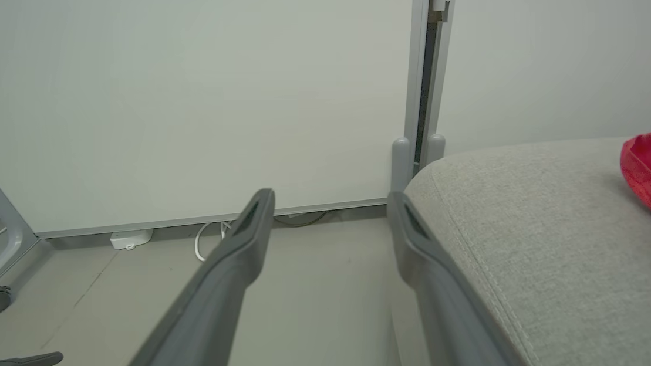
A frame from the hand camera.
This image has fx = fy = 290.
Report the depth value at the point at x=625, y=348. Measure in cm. 13.7cm
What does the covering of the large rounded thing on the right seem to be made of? It seems to be made of woven grey fabric.
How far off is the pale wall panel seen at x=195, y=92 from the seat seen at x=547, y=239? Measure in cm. 59.1cm
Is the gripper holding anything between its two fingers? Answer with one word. No
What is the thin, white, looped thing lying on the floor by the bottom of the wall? A cable
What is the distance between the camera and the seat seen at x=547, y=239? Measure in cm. 20.6cm
